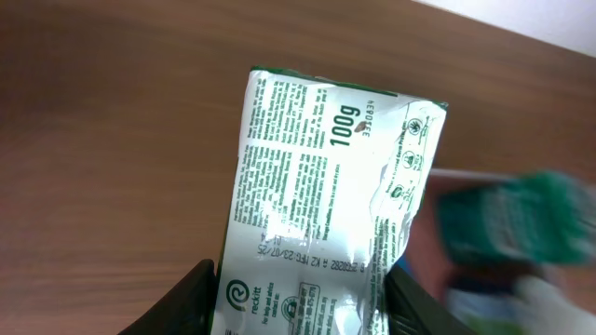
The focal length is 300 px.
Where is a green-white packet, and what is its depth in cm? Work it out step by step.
Pixel: (340, 139)
Edges: (232, 199), (409, 226)
Size in pixels = √((409 - 232)² + (226 - 199)²) = 179 px
True size ≈ 5.0 cm
Depth = focal length · true size / size in pixels = 300 · 5.0 / 179 = 8.4 cm
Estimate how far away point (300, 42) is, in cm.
36.9
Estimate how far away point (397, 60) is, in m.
0.411
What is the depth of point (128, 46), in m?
0.302
